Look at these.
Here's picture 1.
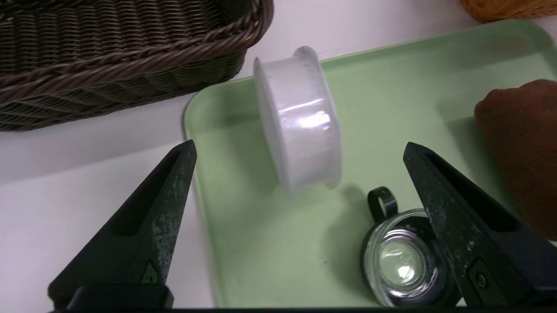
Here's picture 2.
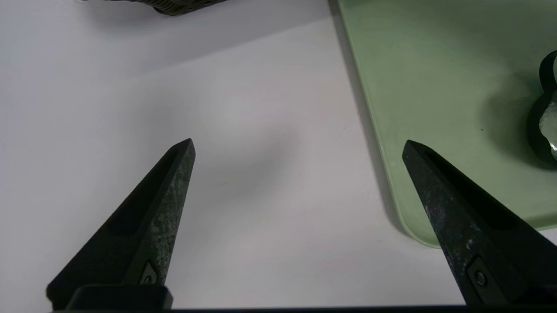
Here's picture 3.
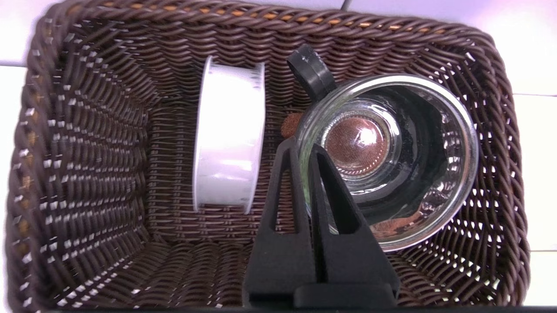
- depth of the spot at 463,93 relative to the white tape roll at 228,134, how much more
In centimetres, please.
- 4.8 centimeters more distance.
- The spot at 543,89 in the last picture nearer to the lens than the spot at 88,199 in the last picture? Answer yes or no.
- no
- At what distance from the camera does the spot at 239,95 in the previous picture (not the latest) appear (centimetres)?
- I'd estimate 27.6 centimeters.
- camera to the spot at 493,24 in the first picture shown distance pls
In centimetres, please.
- It's roughly 30.0 centimeters from the lens.
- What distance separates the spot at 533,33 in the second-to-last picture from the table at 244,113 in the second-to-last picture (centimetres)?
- Just about 26.0 centimeters.
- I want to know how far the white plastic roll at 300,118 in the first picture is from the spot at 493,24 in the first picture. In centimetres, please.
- Roughly 28.8 centimeters.
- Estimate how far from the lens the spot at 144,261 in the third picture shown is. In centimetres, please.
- The camera is 20.6 centimeters from the spot at 144,261 in the third picture shown.
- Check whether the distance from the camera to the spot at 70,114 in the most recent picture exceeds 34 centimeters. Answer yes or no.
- no
